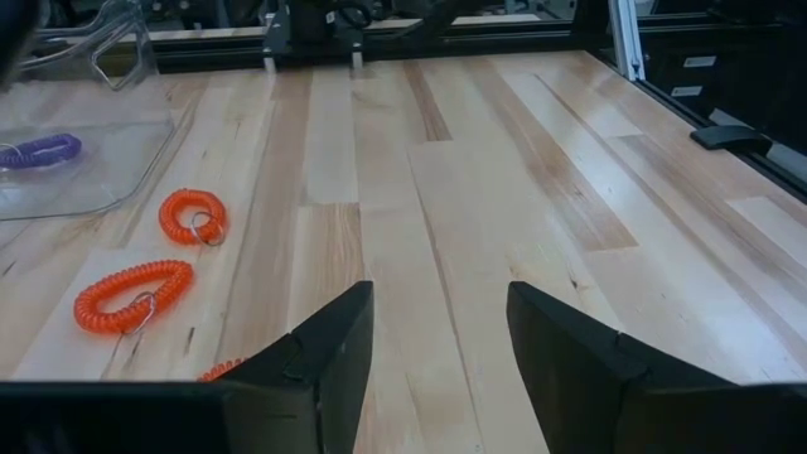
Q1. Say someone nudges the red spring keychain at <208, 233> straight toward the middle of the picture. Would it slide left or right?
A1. right

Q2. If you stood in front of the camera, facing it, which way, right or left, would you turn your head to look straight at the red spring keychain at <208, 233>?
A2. right

